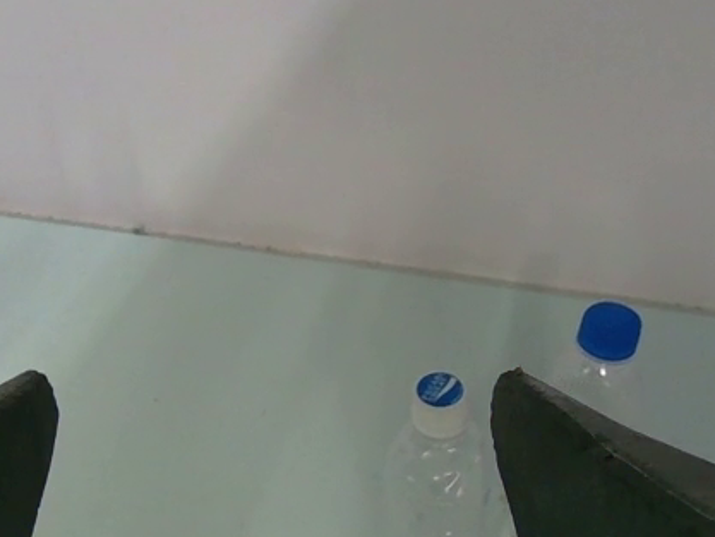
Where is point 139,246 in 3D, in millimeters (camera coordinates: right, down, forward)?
(-266, -27, 877)

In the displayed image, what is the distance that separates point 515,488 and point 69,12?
0.782 meters

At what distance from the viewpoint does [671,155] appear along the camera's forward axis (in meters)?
0.698

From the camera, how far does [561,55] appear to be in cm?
67.1

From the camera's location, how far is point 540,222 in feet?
2.519

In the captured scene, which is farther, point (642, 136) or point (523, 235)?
point (523, 235)

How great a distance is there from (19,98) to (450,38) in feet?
1.688

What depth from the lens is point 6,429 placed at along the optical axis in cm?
11.6

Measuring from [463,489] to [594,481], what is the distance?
1.081 feet

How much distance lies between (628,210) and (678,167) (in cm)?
5.9

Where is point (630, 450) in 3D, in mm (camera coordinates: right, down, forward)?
(36, 24, 101)

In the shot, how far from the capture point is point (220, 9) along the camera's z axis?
72.5 cm

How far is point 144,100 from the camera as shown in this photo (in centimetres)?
80.6

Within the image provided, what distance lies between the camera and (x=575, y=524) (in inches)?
4.29

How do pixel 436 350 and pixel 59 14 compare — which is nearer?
pixel 436 350

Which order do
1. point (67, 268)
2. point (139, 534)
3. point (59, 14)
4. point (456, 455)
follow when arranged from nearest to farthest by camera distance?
point (456, 455) < point (139, 534) < point (59, 14) < point (67, 268)

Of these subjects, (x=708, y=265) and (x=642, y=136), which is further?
(x=708, y=265)

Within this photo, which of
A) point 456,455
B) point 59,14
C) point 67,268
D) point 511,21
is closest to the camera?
point 456,455

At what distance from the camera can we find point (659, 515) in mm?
86

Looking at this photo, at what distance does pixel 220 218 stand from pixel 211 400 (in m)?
0.273

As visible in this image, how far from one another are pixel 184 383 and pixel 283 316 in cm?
13.1

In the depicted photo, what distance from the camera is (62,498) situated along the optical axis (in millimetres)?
586

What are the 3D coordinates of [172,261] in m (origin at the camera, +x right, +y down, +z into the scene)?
(-0.219, -0.008, 0.853)
